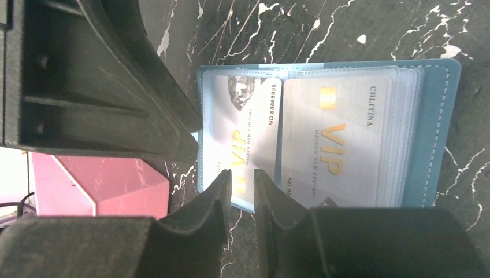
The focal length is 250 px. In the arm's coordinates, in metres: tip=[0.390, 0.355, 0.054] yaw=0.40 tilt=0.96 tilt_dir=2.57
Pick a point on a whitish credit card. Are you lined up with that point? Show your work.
Whitish credit card: at (334, 105)
Spot straight below the gripper: (255, 164)
Offset right in the picture ~ 0.053 m
Offset up in the picture ~ 0.038 m
Picture right, in the arm's axes = (cos(yaw), sin(yaw)) = (cos(0.40), sin(0.40)) = (0.921, 0.389)
Picture up, in the arm's axes = (-sin(yaw), cos(yaw)) = (-0.389, 0.921)
Move = offset right * picture right + offset up * picture up = 0.053 * (0.921, 0.389) + 0.038 * (-0.389, 0.921) = (0.034, 0.056) m
New position = tip + move = (0.390, 0.355) + (0.034, 0.056) = (0.424, 0.411) m
Distance to move = sqrt(0.034**2 + 0.056**2) = 0.066 m
Lined up (within 0.02 m)? 0.066 >= 0.02, so no
